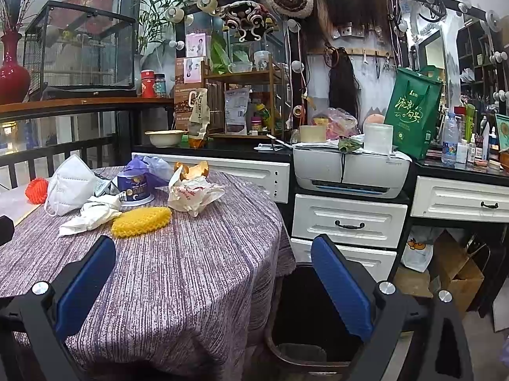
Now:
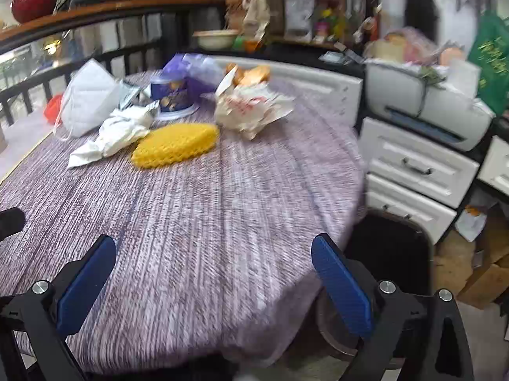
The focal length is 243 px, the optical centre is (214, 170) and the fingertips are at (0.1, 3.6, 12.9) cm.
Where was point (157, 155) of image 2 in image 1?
[130, 228]
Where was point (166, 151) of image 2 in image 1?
[136, 225]
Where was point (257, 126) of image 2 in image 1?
[198, 207]
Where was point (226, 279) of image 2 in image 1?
[185, 292]
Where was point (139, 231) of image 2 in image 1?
[124, 273]
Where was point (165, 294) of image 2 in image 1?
[147, 302]
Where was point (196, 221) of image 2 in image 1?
[162, 265]
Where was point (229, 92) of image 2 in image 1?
[177, 184]
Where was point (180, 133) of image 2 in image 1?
[144, 213]
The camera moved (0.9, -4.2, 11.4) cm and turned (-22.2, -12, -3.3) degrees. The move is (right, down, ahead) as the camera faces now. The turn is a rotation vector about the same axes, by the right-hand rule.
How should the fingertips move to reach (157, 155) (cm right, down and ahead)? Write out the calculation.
Match in image 1: (130, 228)
Lens distortion: too large to triangulate
Estimated depth ≈ 25.8 cm
Right of the camera ≈ -6.2 cm
Down from the camera ≈ -1.5 cm
Offset = (right, down, depth) − fingertips = (-6.2, -1.5, 25.8) − (0.1, 3.6, 12.9) = (-6.3, -5.1, 12.9) cm
Between the fingers? no
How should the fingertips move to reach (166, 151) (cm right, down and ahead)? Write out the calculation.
Match in image 1: (136, 225)
Lens distortion: too large to triangulate
Estimated depth ≈ 25.8 cm
Right of the camera = (x − centre x) × depth / focal length = (166 − 214) × 25.8 / 243 = -5.1 cm
Down from the camera = (y − centre y) × depth / focal length = (151 − 170) × 25.8 / 243 = -2.0 cm
Offset = (right, down, depth) − fingertips = (-5.1, -2.0, 25.8) − (0.1, 3.6, 12.9) = (-5.2, -5.6, 12.9) cm
Between the fingers? no
